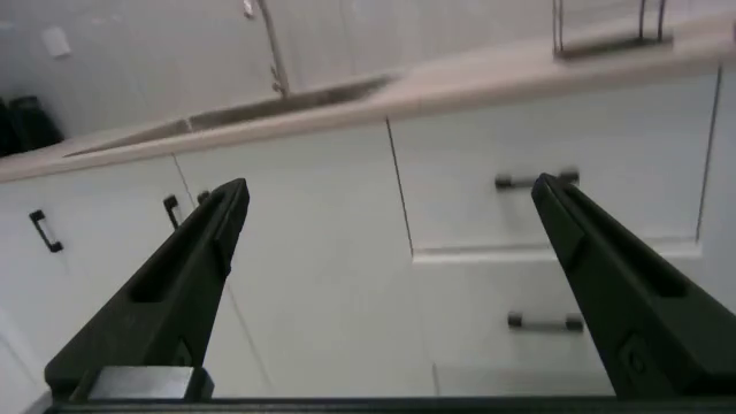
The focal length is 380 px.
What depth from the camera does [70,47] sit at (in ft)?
4.559

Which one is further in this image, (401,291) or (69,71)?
(69,71)

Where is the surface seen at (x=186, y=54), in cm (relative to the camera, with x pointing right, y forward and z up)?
(-62.0, 128.1, 53.8)

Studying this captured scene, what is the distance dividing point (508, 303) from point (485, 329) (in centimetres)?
6.4

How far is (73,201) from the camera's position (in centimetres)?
83.0

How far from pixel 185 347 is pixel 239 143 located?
0.586 metres

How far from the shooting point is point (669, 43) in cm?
46.8

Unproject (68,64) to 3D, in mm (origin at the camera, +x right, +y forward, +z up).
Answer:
(-1147, 1432, 563)

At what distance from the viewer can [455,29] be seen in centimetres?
102.0

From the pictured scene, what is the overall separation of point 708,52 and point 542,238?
0.273m

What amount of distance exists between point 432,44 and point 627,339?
1.092m

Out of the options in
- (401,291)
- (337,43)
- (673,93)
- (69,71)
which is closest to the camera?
(673,93)

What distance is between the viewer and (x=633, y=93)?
0.438 metres

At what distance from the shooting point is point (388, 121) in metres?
0.536

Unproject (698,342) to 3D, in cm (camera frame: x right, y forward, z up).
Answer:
(6.1, 7.0, -2.4)

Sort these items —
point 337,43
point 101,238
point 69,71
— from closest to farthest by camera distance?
1. point 101,238
2. point 337,43
3. point 69,71

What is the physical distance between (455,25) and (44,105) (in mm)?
1682

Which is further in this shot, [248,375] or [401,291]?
[248,375]

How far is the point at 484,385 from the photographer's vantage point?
66.7 cm

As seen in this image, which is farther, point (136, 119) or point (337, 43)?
point (136, 119)

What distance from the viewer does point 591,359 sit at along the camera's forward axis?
0.571m

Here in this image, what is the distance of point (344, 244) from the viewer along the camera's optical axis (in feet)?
2.106

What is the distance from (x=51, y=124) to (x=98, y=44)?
0.479 m
